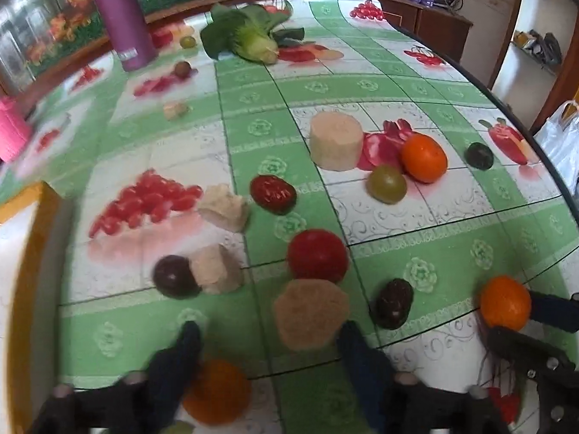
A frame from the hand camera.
Side to side, the width of the pale round chunk at <312, 309> is about 3 cm.
The z-distance from the camera to the red tomato at <317, 254> is 12 cm.
